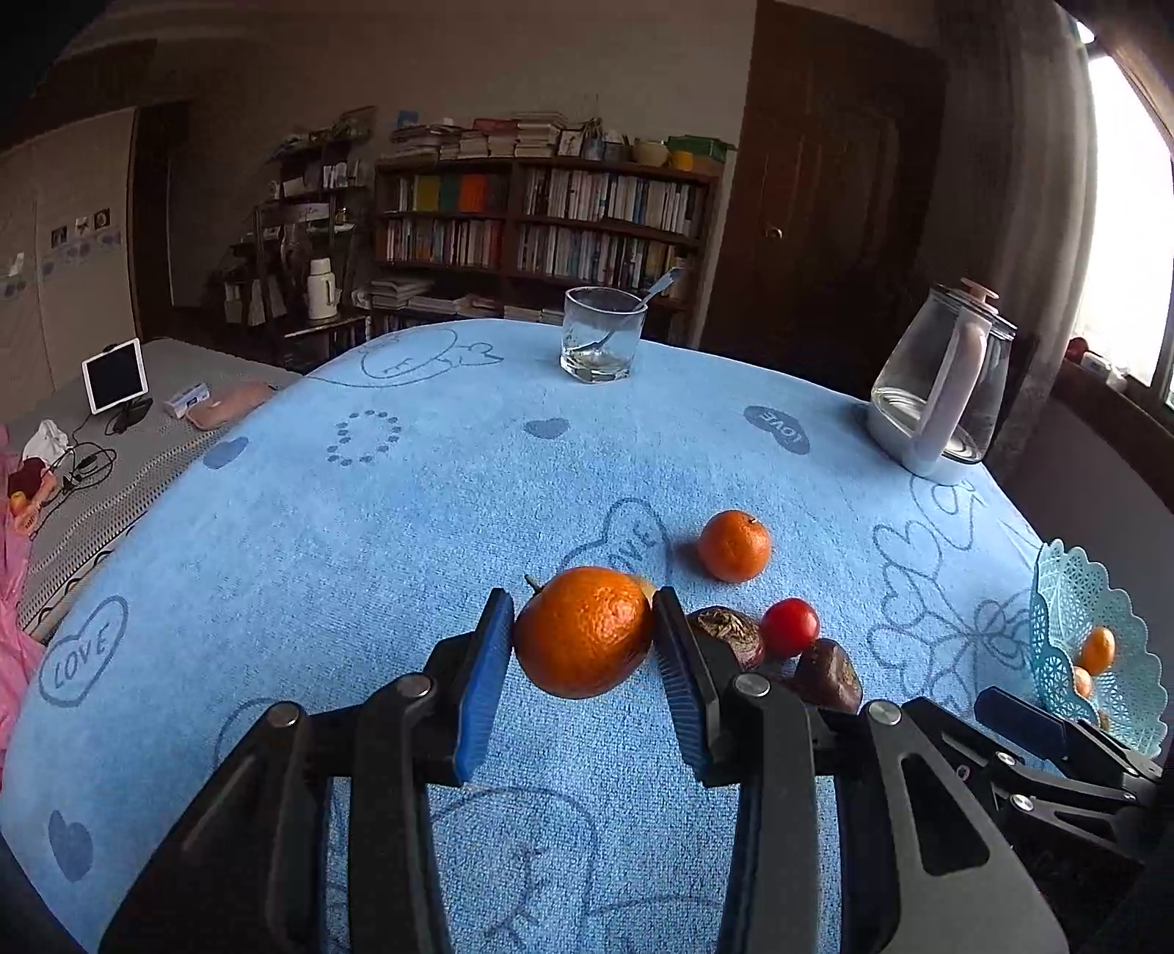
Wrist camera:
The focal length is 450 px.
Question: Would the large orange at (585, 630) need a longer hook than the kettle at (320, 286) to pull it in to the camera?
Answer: no

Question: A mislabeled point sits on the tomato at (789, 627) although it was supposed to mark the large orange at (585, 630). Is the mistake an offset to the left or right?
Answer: right

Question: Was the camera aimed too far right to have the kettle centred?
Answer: yes

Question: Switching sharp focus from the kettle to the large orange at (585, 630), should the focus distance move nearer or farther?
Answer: nearer

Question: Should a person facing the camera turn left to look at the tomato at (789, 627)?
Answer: yes

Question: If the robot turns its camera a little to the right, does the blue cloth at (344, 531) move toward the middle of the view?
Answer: no

